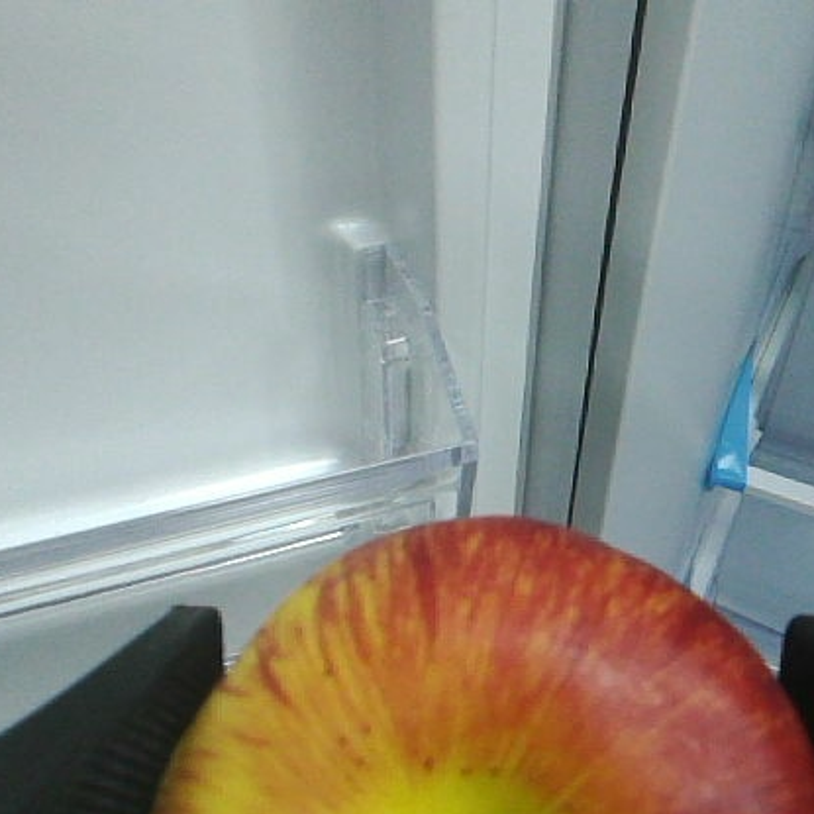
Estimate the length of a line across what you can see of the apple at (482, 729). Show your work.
Physical span: about 6.0 cm
Edges: (189, 729), (803, 729)
Span in pixels = 803 - 189 = 614 px
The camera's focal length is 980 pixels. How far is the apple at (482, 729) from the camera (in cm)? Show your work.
Distance = focal length * physical span / span in pixels = 980 * 6.0 / 614 = 9.6 cm
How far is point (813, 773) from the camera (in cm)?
9.6
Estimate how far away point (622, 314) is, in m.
0.35
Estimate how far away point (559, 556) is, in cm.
10.1
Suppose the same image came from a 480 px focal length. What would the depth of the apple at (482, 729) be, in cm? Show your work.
Distance = focal length * physical span / span in pixels = 480 * 6.0 / 614 = 4.7 cm
